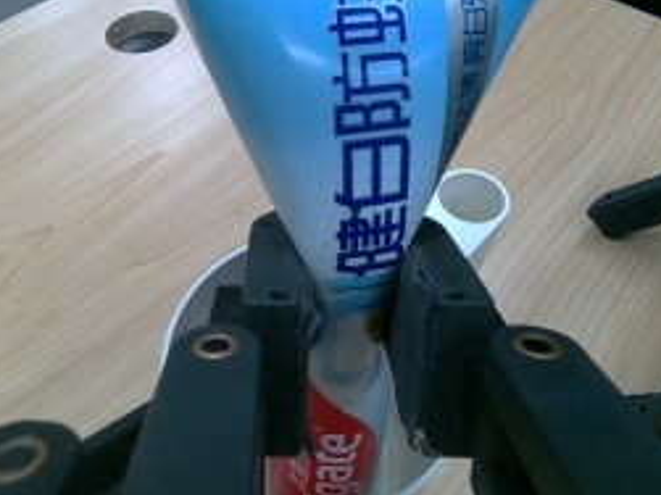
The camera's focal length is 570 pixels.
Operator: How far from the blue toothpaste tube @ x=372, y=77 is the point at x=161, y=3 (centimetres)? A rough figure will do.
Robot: 38 cm
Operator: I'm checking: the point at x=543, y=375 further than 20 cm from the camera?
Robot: nope
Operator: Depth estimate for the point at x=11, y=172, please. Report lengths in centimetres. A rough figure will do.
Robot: 30 cm
